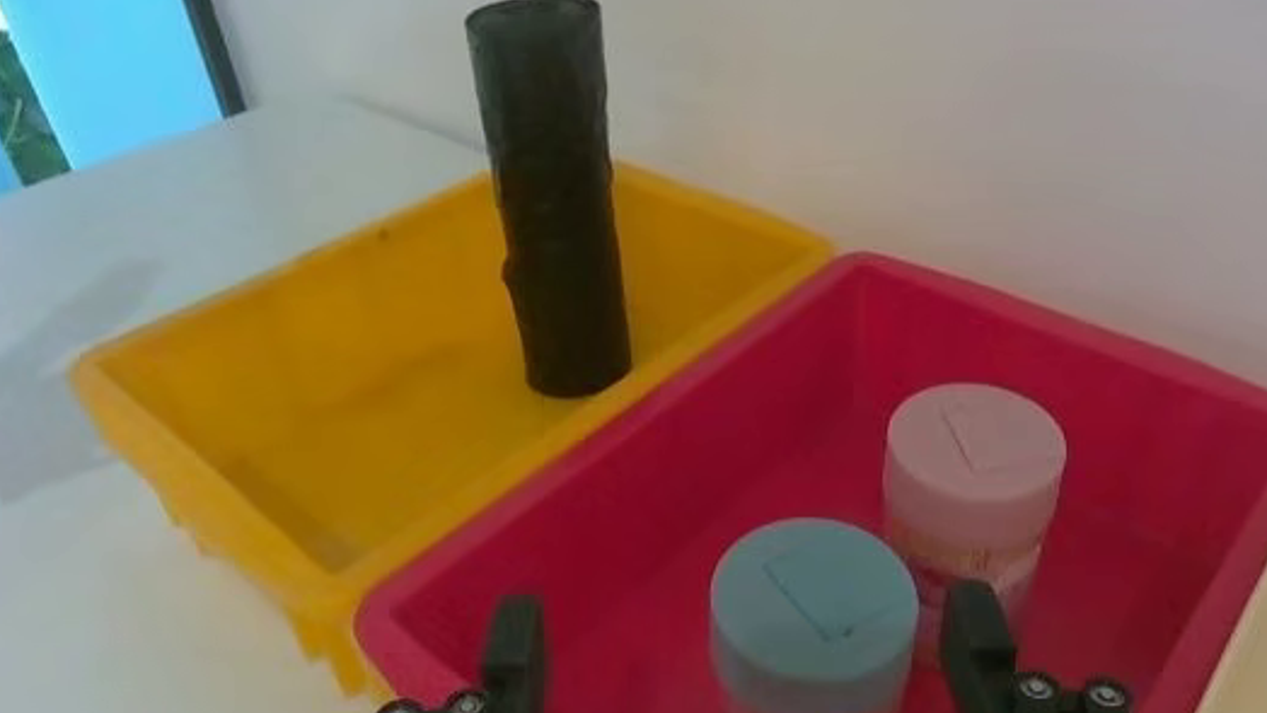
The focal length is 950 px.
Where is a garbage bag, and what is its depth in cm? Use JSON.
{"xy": [550, 184], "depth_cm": 34.5}
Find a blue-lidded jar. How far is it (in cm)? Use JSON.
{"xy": [813, 634], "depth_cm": 21.2}
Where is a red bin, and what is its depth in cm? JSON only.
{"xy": [1231, 429], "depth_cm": 29.1}
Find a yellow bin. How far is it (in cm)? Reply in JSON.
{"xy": [189, 414], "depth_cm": 36.7}
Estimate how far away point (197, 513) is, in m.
0.28
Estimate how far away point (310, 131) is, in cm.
63.8
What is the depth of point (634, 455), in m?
0.30
